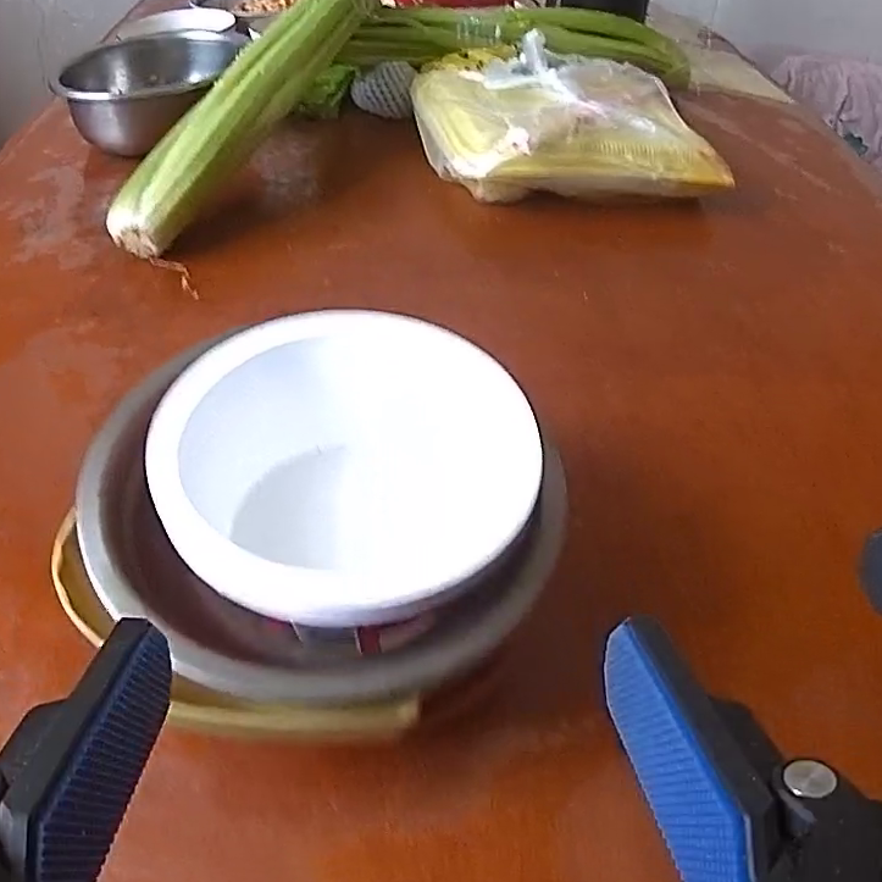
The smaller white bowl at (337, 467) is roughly 11 centimetres across.
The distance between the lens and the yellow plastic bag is 43 centimetres.
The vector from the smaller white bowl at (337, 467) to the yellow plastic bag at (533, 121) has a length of 29 centimetres.
